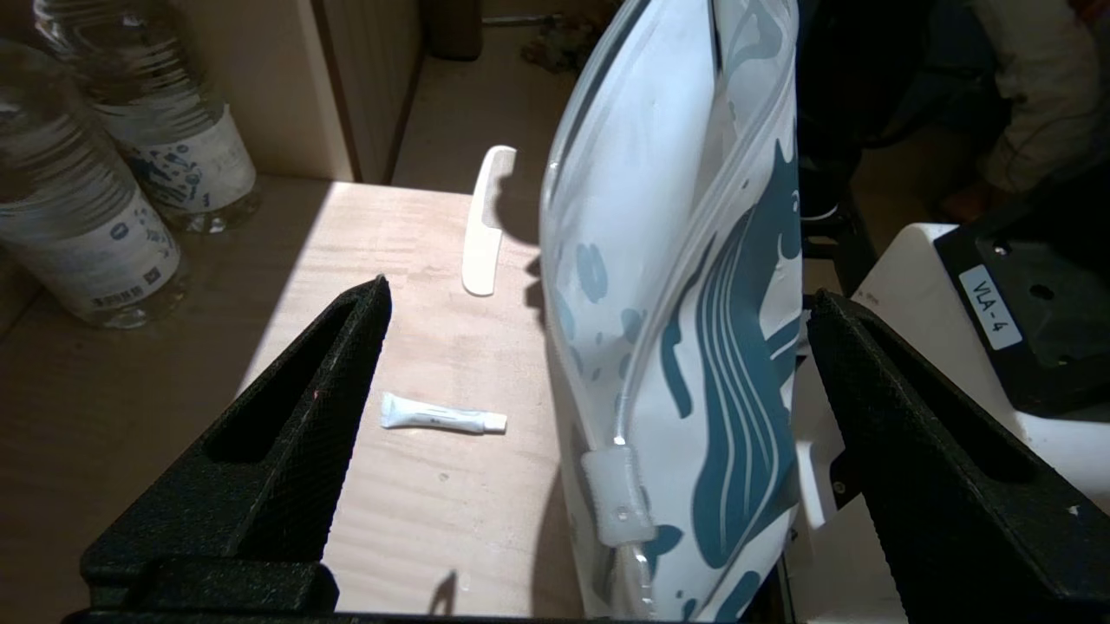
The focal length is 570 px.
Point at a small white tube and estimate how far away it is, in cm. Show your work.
Location: (443, 418)
Edges: (381, 409), (503, 433)
Apparent span = sqrt((503 - 381)^2 + (433 - 409)^2) = 124 px
Physical span: about 7.1 cm
Distance from the camera = focal length * physical span / apparent span = 570 * 7.1 / 124 = 32.6 cm
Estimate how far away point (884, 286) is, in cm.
30.0
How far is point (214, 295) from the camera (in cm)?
36.8
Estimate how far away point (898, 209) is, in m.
1.656
